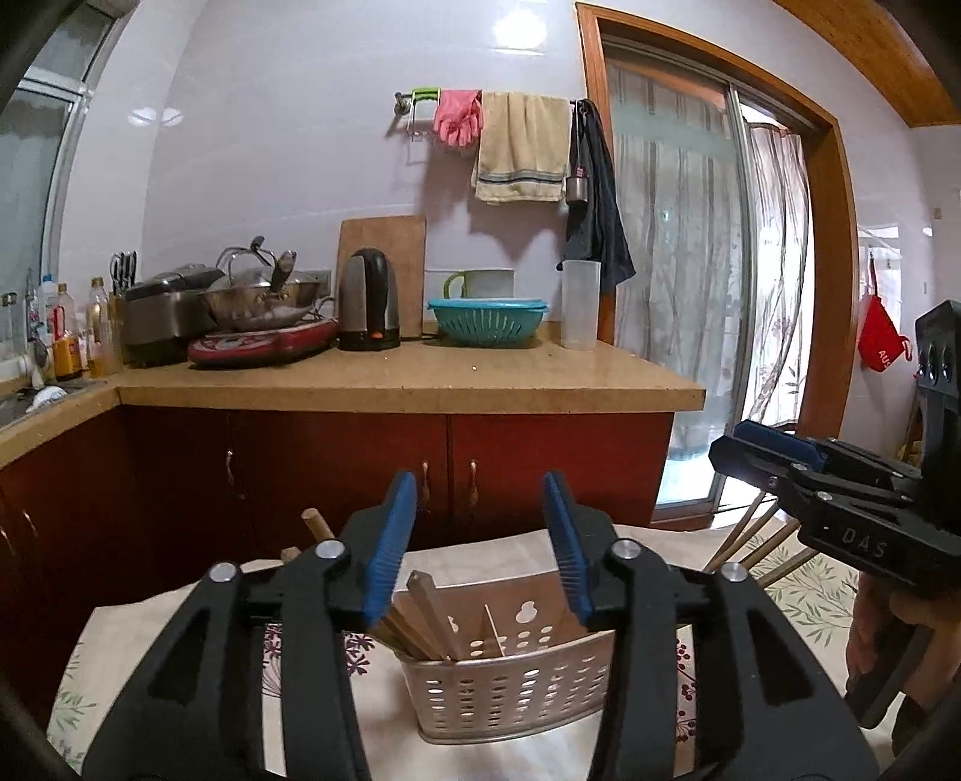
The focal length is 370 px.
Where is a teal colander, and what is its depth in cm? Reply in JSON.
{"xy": [472, 321], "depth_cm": 81.3}
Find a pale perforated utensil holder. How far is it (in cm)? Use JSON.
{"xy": [535, 673], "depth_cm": 17.0}
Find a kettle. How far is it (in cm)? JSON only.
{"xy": [368, 307], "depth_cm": 76.8}
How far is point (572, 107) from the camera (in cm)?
84.1
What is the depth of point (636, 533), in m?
0.496
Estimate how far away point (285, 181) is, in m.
0.924
